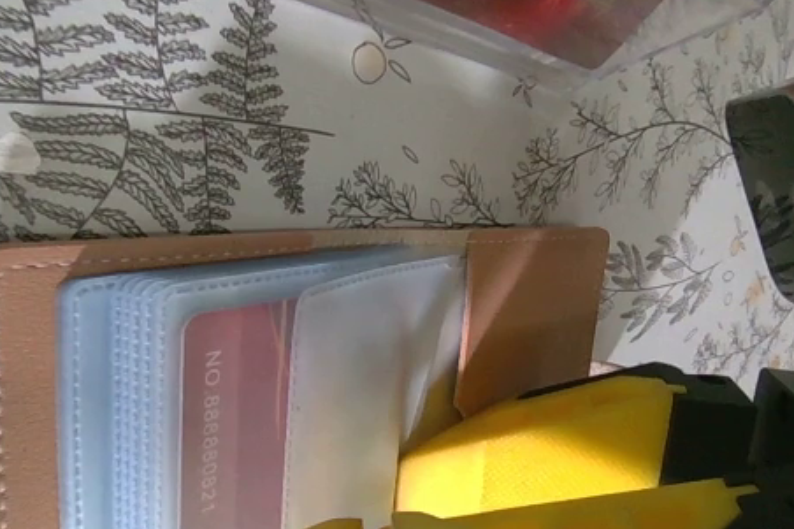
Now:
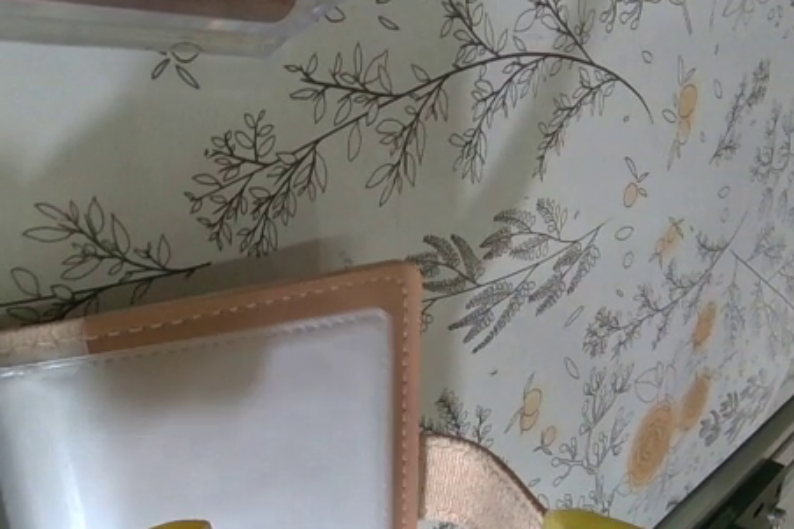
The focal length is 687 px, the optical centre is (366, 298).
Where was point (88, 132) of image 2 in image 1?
[480, 121]
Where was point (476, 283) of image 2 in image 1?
[640, 287]
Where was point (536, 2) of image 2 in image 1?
[698, 88]
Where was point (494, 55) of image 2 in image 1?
[671, 120]
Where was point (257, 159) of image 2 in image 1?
[548, 160]
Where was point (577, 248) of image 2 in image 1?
[698, 279]
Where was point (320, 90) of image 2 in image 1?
[584, 122]
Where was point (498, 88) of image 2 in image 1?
[670, 144]
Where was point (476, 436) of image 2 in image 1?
hidden
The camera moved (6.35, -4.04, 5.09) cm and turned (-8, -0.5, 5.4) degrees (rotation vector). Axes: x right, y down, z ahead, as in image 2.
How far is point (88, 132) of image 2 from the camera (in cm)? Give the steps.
Match in image 1: (480, 121)
Lens distortion: small
Without the rotation = (480, 121) rotated by (8, 0.5, -5.4) degrees = (469, 3)
Shift in x = 469 − 88 = 381 px
Pixels from centre = 469 − 366 = 103 px
Depth = (focal length × move right − pixels from centre × move ahead) ÷ shift = (687 × 6.35 − 103 × 5.09) ÷ 381 = (4362.45 − 524.27) ÷ 381 = 3838.18 ÷ 381 = 10.1 cm
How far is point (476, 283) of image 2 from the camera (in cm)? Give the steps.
Match in image 1: (640, 287)
Lens distortion: small
Without the rotation = (640, 287) rotated by (8, 0.5, -5.4) degrees = (644, 163)
Shift in x = 644 − 476 = 168 px
Pixels from centre = 644 − 366 = 278 px
Depth = (focal length × move right − pixels from centre × move ahead) ÷ shift = (687 × 6.35 − 278 × 5.09) ÷ 168 = (4362.45 − 1415.02) ÷ 168 = 2947.43 ÷ 168 = 17.5 cm
